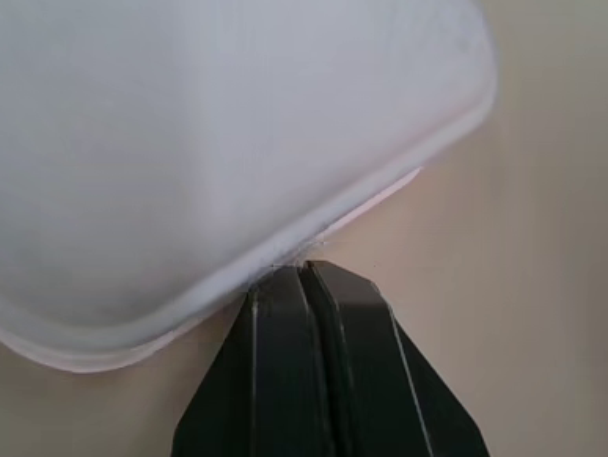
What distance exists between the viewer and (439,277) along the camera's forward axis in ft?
0.352

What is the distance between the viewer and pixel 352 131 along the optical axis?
0.305 ft

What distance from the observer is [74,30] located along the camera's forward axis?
85mm

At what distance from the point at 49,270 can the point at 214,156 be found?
26mm

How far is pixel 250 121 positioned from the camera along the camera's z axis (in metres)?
0.088

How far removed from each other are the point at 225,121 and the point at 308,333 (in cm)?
3.4

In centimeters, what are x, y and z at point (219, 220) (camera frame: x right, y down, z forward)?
(-1.1, -0.1, 8.1)

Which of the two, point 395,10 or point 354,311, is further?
point 395,10

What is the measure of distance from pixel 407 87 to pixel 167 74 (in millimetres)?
38

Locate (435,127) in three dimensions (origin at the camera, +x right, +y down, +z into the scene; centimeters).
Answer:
(2.0, -1.6, 9.8)

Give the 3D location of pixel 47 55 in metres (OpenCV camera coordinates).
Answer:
(-0.035, -0.023, 0.082)

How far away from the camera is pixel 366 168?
9.2 centimetres

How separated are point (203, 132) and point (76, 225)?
2.2 centimetres

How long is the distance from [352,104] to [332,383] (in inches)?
1.82

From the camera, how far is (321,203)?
0.087 meters

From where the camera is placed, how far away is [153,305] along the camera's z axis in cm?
7.5

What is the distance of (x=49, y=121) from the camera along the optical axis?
79mm

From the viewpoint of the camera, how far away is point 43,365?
80 mm

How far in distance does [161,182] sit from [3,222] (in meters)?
0.020

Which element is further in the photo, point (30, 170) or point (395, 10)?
point (395, 10)
